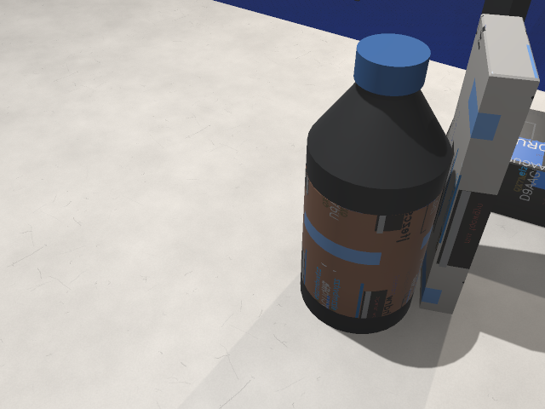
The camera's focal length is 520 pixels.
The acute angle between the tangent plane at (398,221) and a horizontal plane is 90°.
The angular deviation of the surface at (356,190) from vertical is 0°.
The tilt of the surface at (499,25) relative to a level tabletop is 0°.
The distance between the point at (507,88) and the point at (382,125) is 0.050 m.
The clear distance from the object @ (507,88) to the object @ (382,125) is 0.004 m.
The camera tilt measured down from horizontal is 42°.
